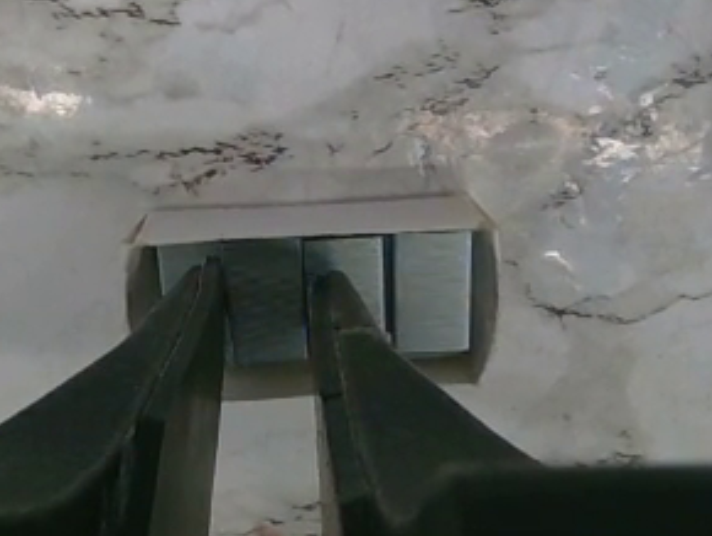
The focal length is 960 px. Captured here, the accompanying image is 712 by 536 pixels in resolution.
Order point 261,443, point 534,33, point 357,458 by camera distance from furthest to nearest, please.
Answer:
point 261,443 → point 534,33 → point 357,458

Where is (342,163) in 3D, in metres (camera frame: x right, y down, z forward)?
(-0.002, -0.017, 0.157)

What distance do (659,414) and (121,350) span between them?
0.115 m

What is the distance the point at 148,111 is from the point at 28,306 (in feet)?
0.135

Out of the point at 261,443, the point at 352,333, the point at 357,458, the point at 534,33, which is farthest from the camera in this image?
the point at 261,443

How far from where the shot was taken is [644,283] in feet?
0.566

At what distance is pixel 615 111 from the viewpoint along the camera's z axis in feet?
0.515

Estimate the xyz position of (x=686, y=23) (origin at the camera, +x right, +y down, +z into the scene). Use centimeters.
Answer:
(5.2, -3.9, 15.1)

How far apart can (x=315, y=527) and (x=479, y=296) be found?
62 mm

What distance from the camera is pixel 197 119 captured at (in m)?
0.151

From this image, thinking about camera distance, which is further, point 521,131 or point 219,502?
point 219,502

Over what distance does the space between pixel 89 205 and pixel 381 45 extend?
54mm

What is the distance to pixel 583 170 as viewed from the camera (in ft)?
0.530

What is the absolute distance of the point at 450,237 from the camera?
0.499ft

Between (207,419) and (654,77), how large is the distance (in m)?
0.090

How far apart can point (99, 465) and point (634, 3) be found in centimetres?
11.3

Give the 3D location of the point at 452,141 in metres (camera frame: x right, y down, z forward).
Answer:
(0.016, -0.021, 0.157)

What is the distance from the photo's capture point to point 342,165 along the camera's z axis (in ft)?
0.515

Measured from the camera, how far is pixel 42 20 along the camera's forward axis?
142mm

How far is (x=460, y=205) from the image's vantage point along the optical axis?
0.519 feet

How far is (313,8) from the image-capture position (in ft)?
0.475

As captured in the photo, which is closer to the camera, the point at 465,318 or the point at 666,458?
the point at 465,318

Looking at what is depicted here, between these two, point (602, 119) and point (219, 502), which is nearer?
point (602, 119)
